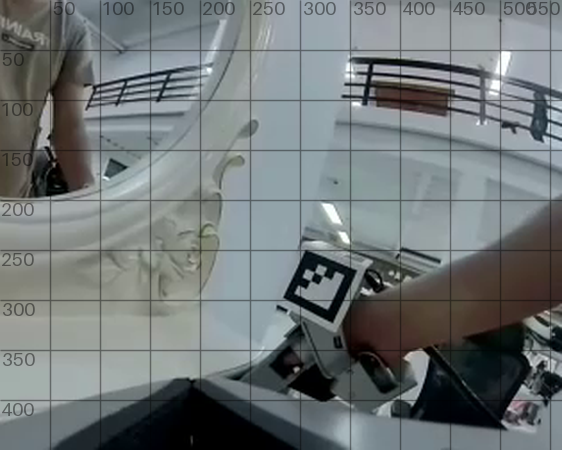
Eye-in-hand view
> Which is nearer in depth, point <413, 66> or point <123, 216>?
point <123, 216>
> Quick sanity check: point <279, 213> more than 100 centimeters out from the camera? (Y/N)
N.
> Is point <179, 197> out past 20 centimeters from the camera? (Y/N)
Y.
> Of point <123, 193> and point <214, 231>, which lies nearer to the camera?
point <123, 193>
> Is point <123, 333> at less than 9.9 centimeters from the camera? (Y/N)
N.
